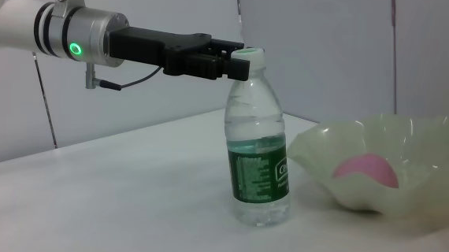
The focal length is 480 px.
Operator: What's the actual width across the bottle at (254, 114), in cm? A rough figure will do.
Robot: Roughly 6 centimetres.
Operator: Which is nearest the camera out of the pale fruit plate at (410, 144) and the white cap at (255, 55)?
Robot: Pretty sure it's the white cap.
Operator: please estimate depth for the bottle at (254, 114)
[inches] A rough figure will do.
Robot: 18 inches from the camera.
